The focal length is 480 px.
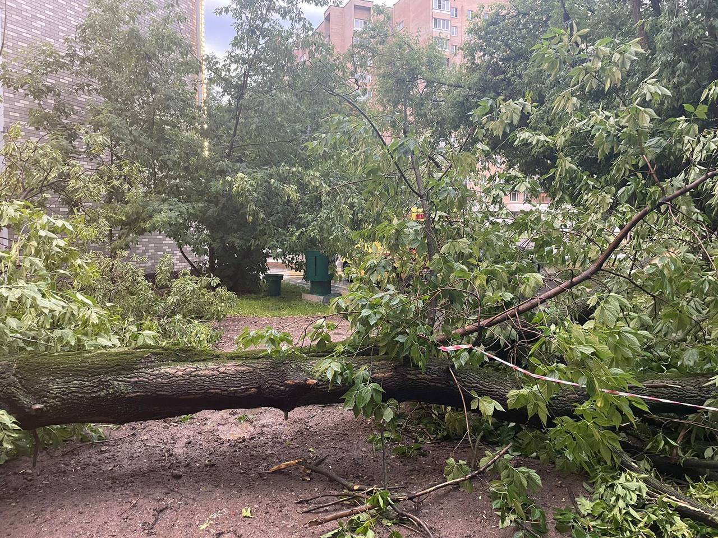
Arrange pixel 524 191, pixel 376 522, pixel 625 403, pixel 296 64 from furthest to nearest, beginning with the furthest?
pixel 296 64 > pixel 524 191 > pixel 376 522 > pixel 625 403

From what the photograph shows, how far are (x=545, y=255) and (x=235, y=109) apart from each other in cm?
846

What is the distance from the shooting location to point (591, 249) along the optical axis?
312 centimetres

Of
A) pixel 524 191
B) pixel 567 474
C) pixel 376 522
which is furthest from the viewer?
pixel 524 191

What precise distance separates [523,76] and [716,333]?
389 inches

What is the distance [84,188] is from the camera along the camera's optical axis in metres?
4.84

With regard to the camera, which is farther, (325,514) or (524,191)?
(524,191)

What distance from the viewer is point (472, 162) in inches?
115

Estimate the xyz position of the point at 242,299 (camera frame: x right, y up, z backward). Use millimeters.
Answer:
(-2494, -652, -10203)

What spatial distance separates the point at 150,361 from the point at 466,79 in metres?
12.9

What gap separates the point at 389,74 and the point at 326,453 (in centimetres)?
1489

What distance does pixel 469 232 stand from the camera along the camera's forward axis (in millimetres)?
3141

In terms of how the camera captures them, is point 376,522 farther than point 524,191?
No

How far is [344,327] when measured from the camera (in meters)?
7.53

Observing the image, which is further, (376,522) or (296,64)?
(296,64)

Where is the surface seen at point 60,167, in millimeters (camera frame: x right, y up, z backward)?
(-2859, 976, -4590)

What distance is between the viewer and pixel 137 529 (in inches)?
88.4

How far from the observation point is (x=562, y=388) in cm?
260

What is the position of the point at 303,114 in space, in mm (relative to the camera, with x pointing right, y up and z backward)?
(-1193, 3314, -10227)

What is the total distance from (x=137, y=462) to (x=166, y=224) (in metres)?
5.75

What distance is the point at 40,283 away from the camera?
2514 millimetres

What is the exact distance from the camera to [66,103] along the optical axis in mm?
8727

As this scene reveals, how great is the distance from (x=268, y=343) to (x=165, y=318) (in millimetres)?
3107
